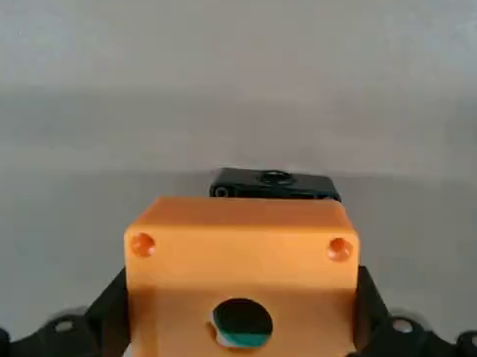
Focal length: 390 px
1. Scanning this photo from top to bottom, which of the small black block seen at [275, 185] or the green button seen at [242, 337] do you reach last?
the green button
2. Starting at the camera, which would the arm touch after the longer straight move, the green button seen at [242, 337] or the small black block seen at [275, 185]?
the small black block
